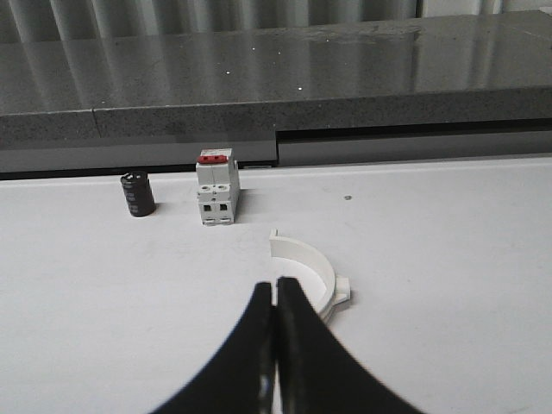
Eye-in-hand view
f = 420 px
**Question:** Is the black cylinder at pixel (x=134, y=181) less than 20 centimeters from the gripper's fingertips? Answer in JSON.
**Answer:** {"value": false}

